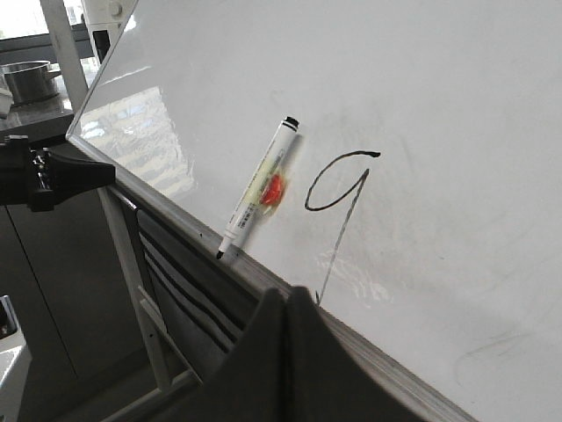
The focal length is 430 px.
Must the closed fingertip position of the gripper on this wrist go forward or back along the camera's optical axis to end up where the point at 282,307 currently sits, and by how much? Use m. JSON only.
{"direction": "back", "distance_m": 0.018}

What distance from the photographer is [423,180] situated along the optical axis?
0.29 m

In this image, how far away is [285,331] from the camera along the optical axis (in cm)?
9.5

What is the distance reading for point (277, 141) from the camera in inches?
14.91

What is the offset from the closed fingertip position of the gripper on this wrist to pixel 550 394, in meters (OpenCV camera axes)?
(0.128, 0.061, 0.092)

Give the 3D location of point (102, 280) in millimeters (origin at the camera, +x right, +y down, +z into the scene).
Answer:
(-511, 221, 1213)

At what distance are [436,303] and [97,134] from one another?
0.65 metres

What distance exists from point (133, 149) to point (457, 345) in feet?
1.69

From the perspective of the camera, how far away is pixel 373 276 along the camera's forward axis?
11.56 inches

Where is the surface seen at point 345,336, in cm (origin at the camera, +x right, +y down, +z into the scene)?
(4.1, 9.0, 28.9)

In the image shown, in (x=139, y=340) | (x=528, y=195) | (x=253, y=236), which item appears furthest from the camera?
(x=139, y=340)

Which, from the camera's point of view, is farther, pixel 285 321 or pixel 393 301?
pixel 393 301

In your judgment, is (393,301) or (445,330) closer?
(445,330)

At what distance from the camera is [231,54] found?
515mm

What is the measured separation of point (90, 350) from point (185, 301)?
2.808 feet

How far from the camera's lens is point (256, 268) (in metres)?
0.37

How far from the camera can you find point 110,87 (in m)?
0.76

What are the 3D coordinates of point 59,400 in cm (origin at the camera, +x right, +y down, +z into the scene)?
(-65.0, 57.2, 125.0)

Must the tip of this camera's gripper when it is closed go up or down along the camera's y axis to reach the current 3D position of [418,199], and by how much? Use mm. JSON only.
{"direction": "up", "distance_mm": 34}

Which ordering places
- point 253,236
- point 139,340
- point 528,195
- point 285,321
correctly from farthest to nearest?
point 139,340 → point 253,236 → point 528,195 → point 285,321

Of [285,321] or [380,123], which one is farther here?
[380,123]

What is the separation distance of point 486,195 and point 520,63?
86mm

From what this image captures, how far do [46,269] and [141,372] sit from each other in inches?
18.62

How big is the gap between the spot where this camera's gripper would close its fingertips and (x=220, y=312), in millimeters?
369

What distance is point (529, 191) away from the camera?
9.64 inches

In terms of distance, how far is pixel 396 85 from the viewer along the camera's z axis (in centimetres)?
33.2

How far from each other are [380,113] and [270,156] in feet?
0.33
